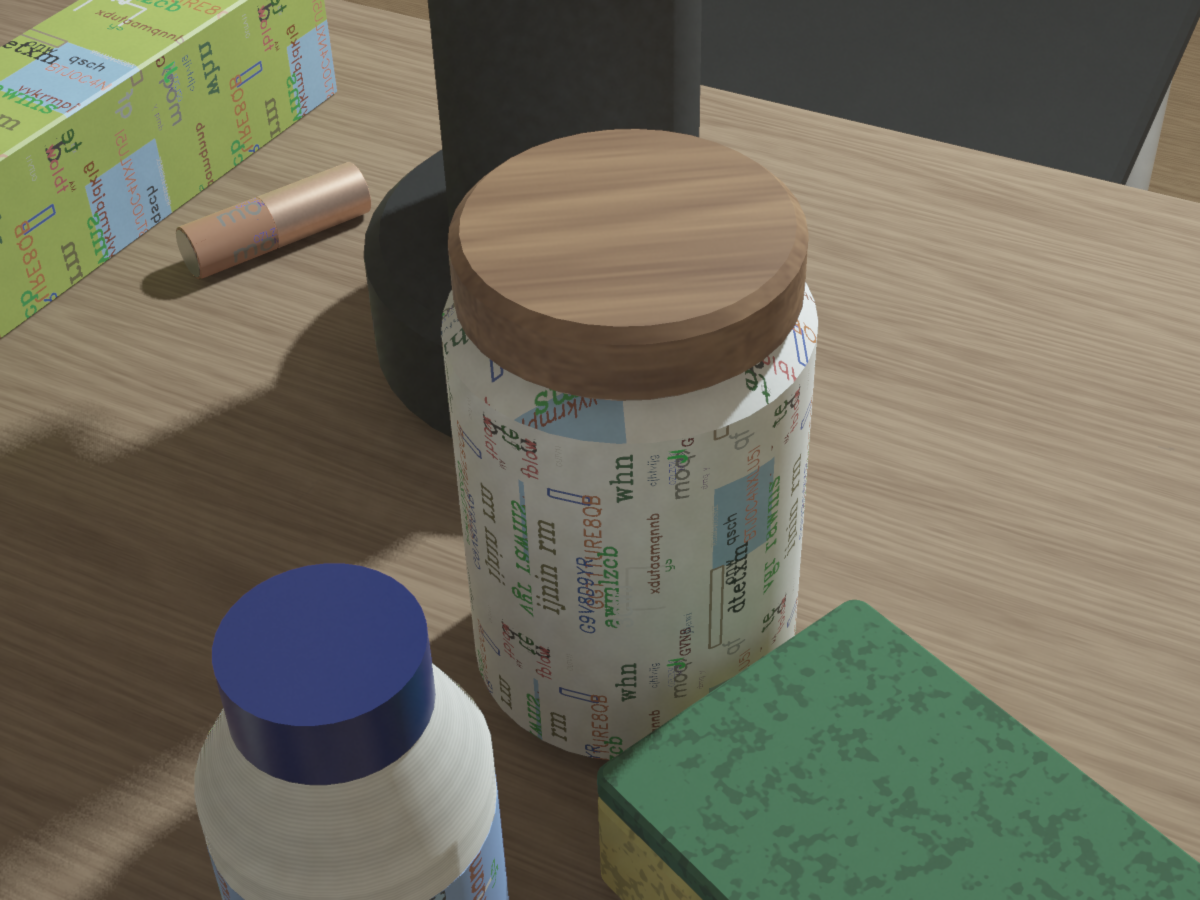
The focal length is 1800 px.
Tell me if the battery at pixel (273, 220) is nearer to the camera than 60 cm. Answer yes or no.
Yes
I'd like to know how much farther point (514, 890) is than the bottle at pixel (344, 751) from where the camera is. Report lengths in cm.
8.1 cm
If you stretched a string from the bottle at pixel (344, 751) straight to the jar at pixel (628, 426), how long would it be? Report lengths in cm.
7.1 cm
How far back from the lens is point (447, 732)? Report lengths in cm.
26.0 cm
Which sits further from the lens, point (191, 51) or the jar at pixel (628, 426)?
Point (191, 51)
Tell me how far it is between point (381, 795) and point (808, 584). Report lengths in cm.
15.0 cm
